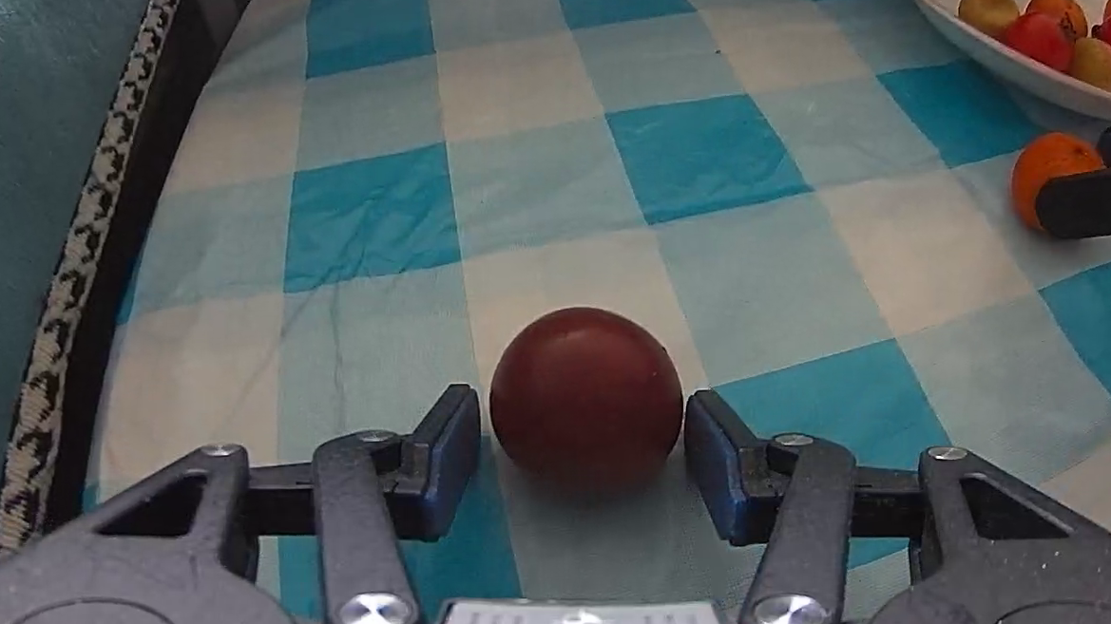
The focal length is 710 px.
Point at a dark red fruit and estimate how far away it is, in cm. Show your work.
Position in the image: (585, 401)
Opposite edges: (489, 397), (682, 402)
Apparent span = sqrt((682 - 489)^2 + (402 - 397)^2) = 193 px
True span: about 3.7 cm
Distance = focal length * true span / apparent span = 710 * 3.7 / 193 = 13.6 cm
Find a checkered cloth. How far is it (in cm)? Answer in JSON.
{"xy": [726, 168], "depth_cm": 22.2}
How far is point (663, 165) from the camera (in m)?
0.224
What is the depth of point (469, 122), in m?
0.242
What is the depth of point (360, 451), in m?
0.098
